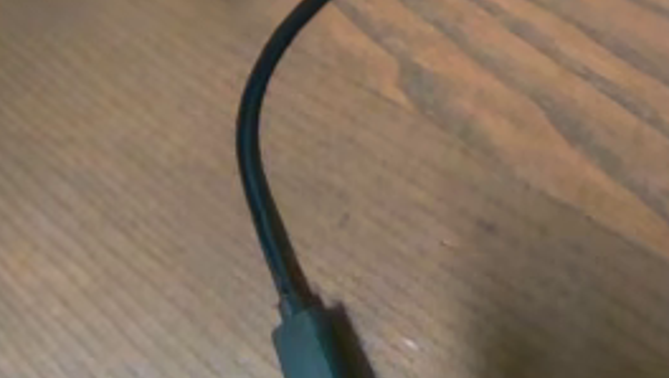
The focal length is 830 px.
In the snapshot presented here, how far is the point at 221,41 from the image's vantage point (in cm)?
25.2

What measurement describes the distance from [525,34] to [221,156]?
92 millimetres

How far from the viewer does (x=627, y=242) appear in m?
0.198

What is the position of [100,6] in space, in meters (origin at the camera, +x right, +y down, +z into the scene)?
(-0.077, -0.060, 0.270)

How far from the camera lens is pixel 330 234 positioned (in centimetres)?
21.8

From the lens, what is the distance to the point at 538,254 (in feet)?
0.665

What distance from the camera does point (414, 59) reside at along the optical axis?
0.764 ft

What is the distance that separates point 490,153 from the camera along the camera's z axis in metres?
0.216

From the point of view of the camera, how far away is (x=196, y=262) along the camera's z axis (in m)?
0.225

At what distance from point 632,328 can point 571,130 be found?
0.053 metres

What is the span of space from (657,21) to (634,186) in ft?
0.160

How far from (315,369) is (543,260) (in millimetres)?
61

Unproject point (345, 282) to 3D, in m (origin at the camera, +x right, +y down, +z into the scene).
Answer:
(0.003, 0.024, 0.212)

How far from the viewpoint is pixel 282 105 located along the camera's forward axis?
238 millimetres

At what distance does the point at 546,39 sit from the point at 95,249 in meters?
0.139

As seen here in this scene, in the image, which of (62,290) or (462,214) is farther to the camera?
(62,290)

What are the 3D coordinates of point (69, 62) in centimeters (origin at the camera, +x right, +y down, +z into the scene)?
(-8.5, -4.1, 26.4)

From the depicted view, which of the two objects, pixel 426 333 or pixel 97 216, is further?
pixel 97 216

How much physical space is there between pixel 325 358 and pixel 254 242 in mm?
42

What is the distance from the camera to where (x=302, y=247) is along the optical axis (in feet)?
0.718
